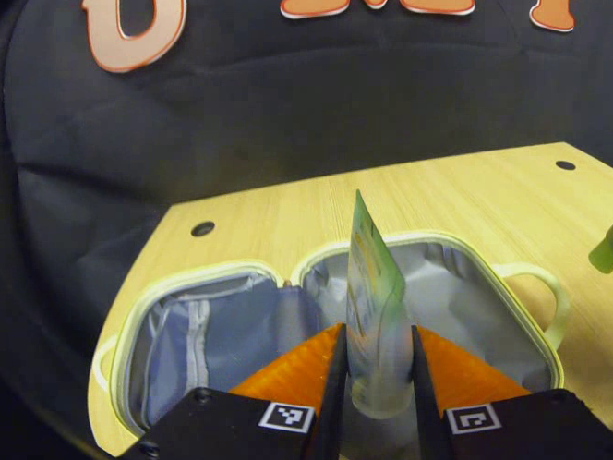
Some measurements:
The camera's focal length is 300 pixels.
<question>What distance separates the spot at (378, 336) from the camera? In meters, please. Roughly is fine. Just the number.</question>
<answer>0.10</answer>
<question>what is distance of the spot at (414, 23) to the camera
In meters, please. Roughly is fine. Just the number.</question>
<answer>0.40</answer>
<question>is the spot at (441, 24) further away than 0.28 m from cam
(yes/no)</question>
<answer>yes</answer>
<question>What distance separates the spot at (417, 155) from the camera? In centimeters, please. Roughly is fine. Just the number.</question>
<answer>64</answer>
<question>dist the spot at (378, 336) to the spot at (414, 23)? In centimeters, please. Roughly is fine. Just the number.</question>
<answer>59</answer>
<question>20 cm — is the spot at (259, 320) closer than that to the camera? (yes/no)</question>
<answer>no</answer>
